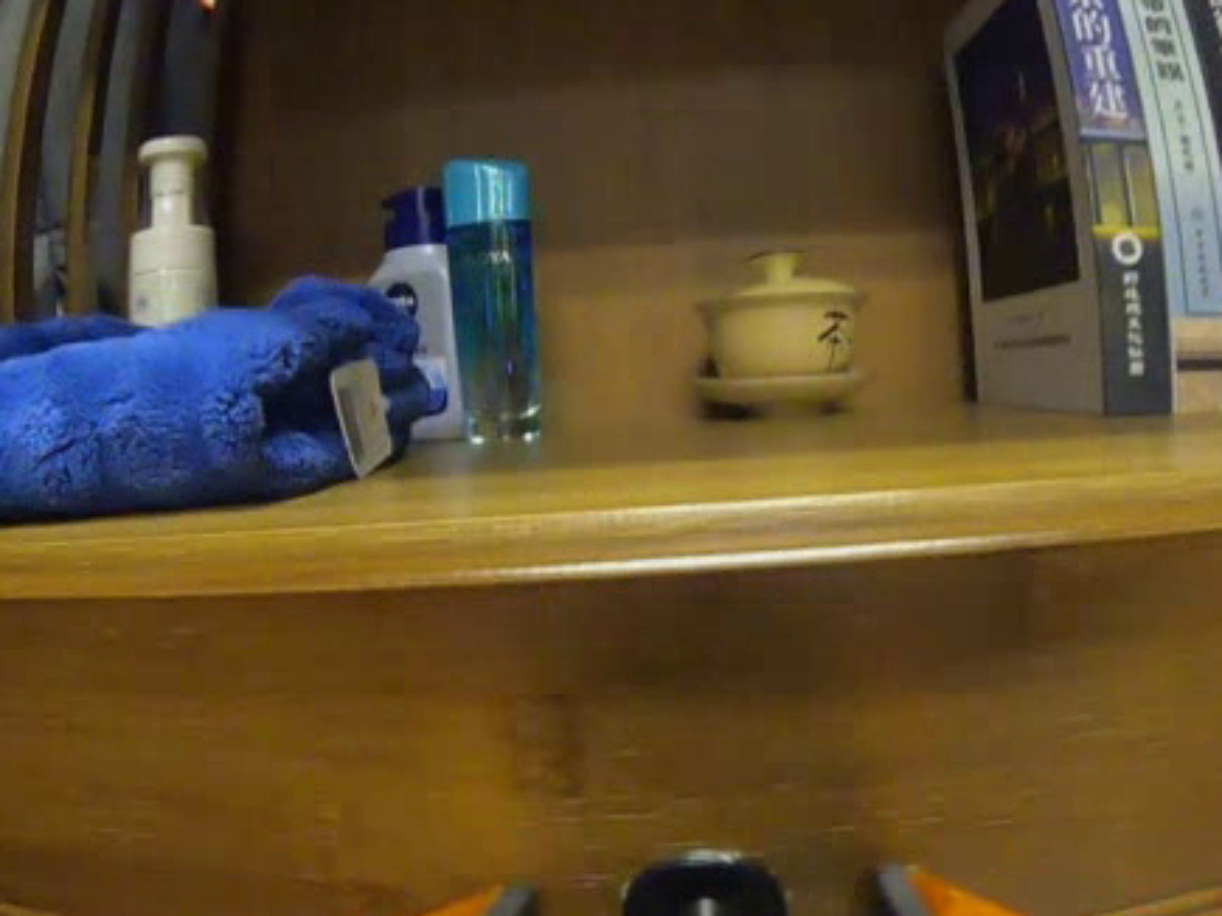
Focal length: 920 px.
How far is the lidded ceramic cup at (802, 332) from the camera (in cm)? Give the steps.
Real span ≈ 7.0 cm
Opposite edges: (707, 336), (856, 331)
Span in the image = √((856 - 707)² + (336 - 331)²) = 149 px
Distance from the camera = focal length · real span / span in the image = 920 · 7.0 / 149 = 43.2 cm
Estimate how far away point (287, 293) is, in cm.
28.3
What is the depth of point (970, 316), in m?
0.499
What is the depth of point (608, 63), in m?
0.471
